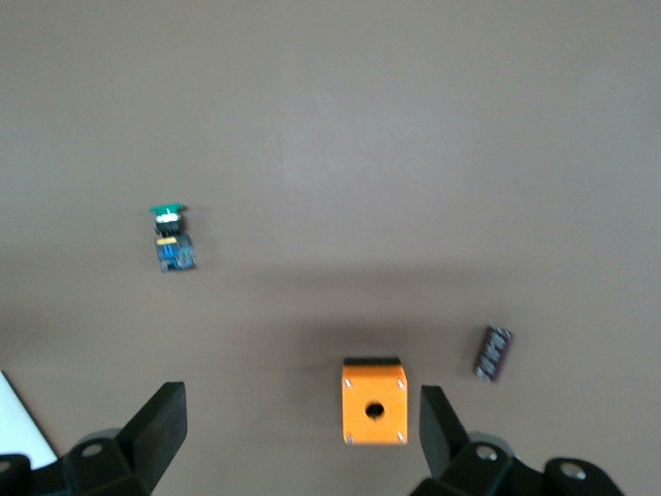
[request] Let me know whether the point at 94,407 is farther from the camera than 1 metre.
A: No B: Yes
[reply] A
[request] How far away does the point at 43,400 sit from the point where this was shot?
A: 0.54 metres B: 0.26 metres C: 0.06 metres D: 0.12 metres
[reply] A
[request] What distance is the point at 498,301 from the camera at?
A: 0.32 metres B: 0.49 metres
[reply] B
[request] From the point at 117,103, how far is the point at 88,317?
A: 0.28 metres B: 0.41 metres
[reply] A
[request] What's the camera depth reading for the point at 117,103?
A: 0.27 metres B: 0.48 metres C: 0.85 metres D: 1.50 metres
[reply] B
